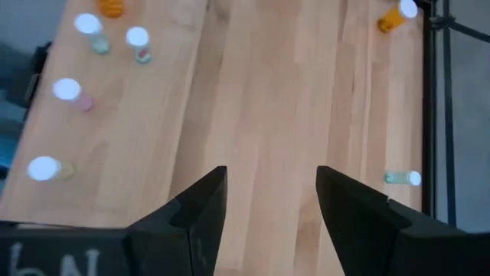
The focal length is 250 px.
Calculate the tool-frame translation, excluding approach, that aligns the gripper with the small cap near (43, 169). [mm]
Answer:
Left 231 mm and down 72 mm.
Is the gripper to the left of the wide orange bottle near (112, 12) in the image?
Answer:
No.
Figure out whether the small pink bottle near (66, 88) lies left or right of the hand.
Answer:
Left.
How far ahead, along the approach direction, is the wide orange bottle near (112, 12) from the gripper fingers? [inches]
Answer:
Around 12 in.
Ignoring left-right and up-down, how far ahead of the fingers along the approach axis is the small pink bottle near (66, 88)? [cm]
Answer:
Around 19 cm.
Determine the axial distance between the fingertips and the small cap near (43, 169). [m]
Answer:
Around 0.14 m.
